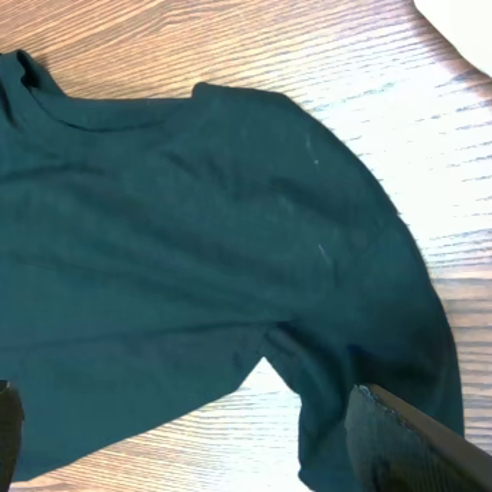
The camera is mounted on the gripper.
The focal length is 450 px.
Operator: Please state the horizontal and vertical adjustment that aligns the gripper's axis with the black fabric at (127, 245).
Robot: It's 0.045m to the left and 0.075m down in the gripper's frame.
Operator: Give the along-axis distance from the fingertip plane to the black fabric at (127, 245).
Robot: 0.247m ahead.
